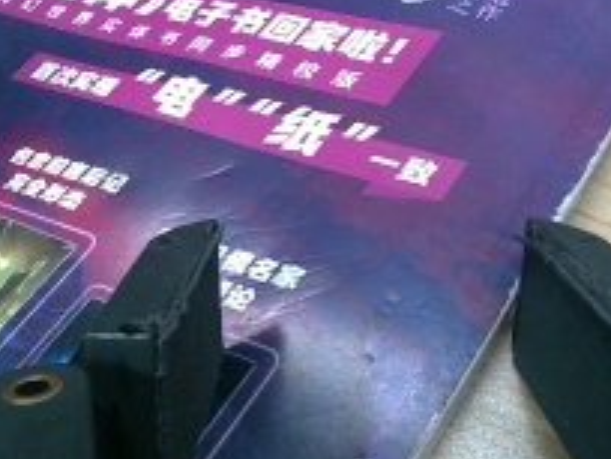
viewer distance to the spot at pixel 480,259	11 centimeters
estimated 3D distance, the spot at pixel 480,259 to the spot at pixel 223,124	6 centimeters
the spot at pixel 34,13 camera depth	18 centimeters
